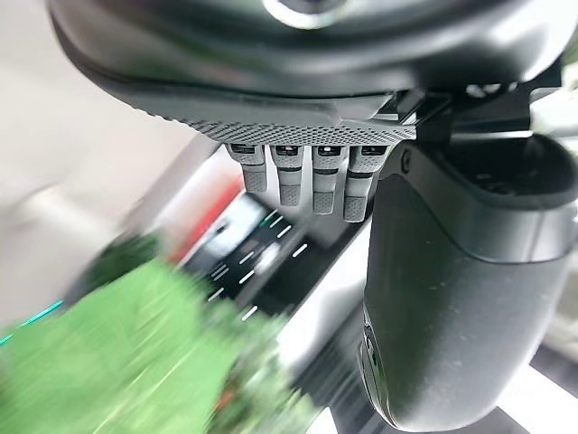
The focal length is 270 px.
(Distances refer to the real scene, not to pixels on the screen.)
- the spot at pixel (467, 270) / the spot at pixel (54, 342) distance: 238 mm
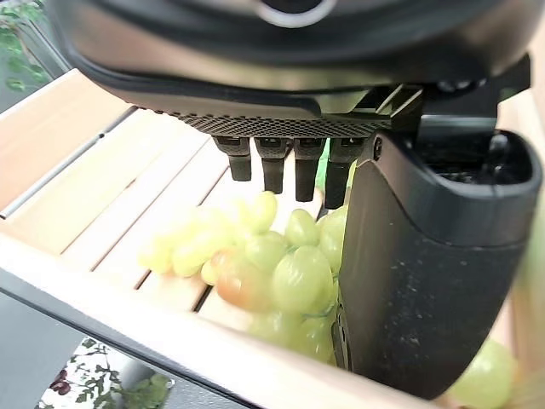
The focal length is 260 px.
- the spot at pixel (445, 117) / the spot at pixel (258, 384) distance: 86 mm
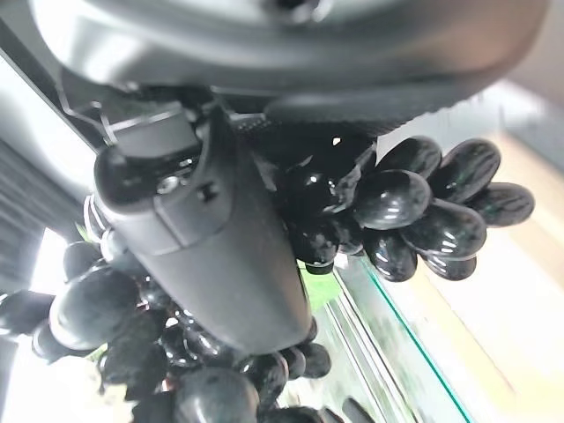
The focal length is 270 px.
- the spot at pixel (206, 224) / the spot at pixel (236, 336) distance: 41 mm
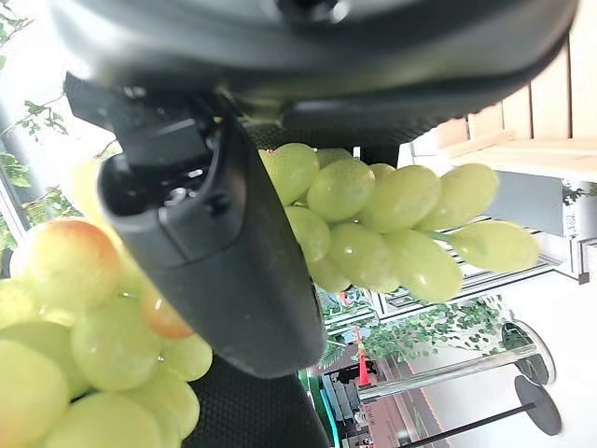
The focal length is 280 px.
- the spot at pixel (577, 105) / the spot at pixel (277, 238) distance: 531 mm
